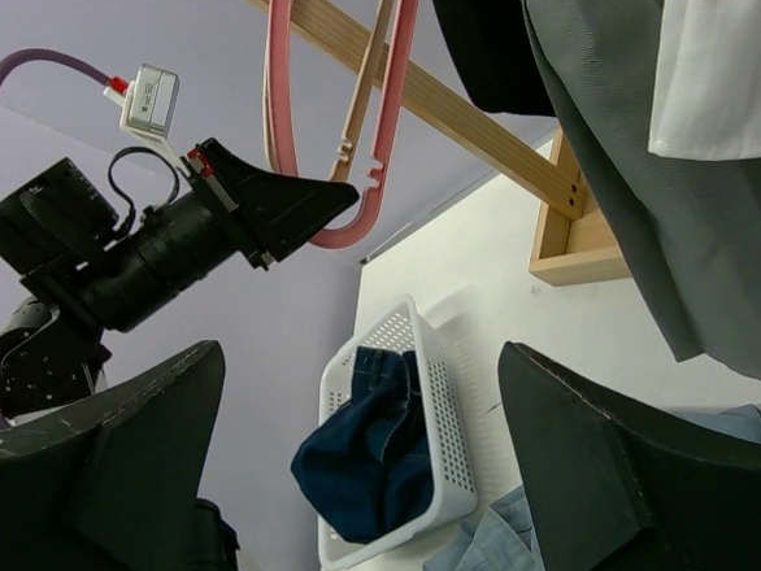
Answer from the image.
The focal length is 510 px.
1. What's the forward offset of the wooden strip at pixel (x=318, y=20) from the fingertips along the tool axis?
Looks like 43.9 centimeters.
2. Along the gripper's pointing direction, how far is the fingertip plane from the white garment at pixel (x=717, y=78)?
8.3 centimeters more.
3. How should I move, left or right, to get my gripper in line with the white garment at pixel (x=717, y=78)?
The white garment at pixel (x=717, y=78)? right.
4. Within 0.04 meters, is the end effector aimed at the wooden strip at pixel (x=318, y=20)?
No.
